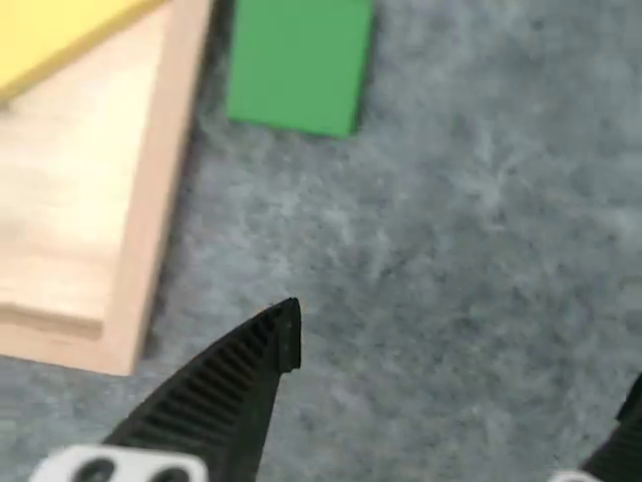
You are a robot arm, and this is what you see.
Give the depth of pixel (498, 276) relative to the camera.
6.0 in
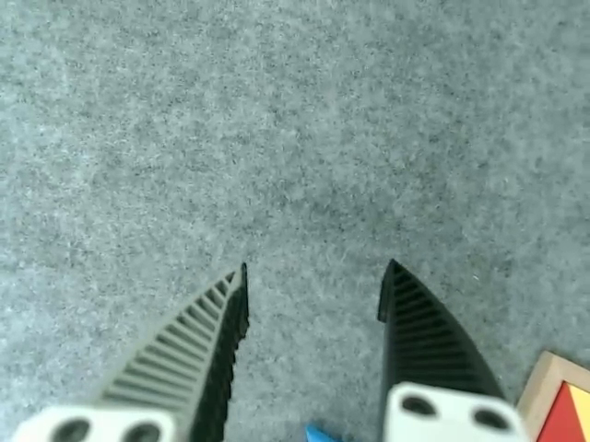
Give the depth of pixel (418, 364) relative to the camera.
3.4 in
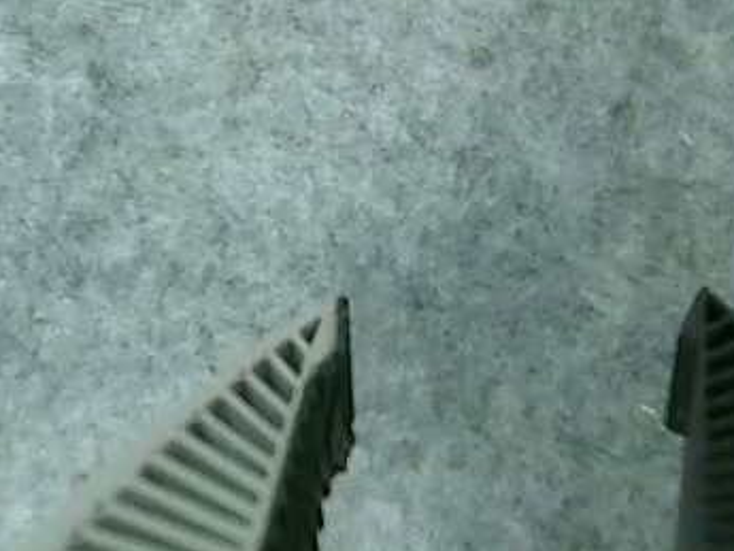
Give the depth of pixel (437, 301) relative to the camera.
6.2 in
